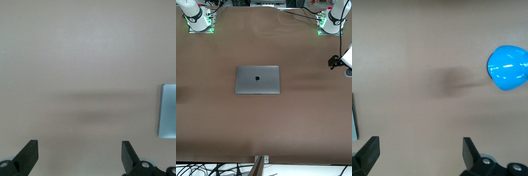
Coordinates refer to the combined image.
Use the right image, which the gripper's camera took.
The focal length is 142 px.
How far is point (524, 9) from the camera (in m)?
0.551
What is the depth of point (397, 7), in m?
0.549
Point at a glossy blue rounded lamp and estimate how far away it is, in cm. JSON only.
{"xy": [509, 71], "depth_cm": 33.7}
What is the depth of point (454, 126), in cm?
60.6
